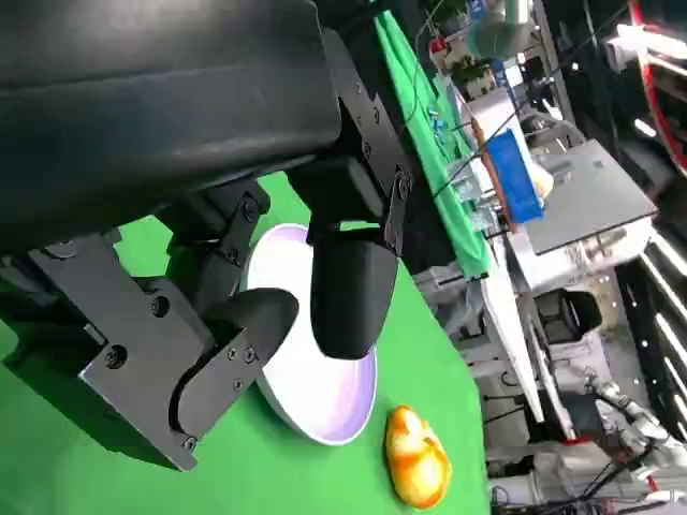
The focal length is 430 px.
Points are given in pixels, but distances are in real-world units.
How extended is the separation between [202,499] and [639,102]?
203.35 inches

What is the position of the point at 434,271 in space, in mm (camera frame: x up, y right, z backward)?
(-32, 213, -1066)

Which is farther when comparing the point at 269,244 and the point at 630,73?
the point at 630,73

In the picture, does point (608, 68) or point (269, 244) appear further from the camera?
point (608, 68)

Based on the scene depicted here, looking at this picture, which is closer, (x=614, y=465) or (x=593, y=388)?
(x=614, y=465)

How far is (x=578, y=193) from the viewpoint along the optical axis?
1381 mm

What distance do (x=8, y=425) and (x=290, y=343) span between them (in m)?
0.210

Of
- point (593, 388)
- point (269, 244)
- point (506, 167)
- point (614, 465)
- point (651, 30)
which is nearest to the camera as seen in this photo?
point (269, 244)

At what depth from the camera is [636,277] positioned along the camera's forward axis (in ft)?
13.495

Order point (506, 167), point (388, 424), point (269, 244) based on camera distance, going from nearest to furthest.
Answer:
point (269, 244), point (388, 424), point (506, 167)

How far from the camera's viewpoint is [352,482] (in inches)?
14.65

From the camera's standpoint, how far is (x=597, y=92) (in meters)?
4.364

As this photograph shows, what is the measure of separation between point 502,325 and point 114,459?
109.7 centimetres

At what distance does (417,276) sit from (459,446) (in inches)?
19.23

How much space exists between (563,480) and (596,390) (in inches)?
28.63

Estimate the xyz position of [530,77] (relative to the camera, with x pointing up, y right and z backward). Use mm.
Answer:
(1968, 1959, -4528)

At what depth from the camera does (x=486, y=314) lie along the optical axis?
1.143m

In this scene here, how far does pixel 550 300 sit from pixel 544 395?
65.3 cm

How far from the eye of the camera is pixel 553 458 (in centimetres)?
246.4

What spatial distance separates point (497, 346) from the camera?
1.198 metres

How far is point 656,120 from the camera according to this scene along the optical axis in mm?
3806

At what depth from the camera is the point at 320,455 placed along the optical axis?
346 millimetres

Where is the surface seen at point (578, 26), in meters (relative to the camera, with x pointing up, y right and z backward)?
(2.375, 2.320, -4.238)
